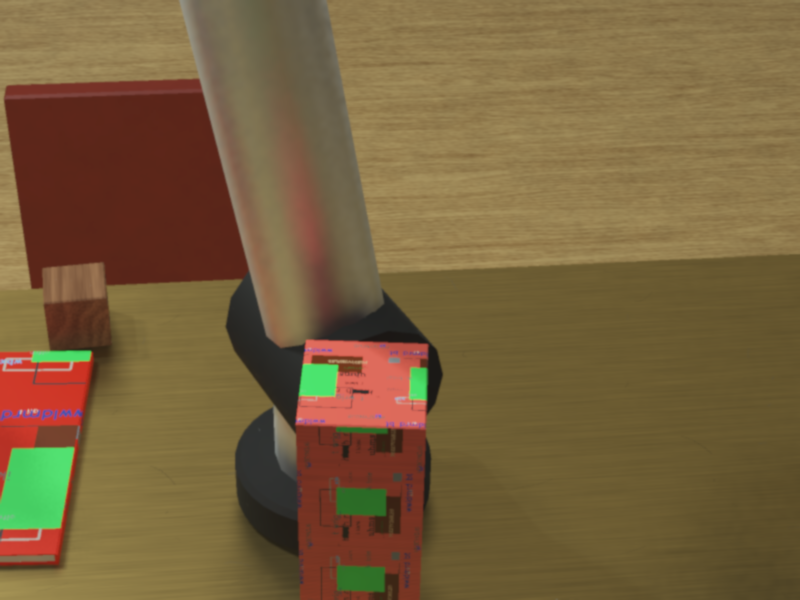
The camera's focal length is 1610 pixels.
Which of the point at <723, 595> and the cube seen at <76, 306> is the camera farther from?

the cube seen at <76, 306>

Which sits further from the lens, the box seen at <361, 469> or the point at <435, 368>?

the point at <435, 368>

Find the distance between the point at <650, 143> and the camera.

approx. 319.0 cm

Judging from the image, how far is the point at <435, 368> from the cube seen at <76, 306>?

approx. 32.7 cm

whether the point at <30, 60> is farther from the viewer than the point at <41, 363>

yes

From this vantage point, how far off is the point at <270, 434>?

approx. 109.5 cm

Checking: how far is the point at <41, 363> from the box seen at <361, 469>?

approx. 40.6 cm

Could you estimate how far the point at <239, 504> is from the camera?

approx. 108.2 cm

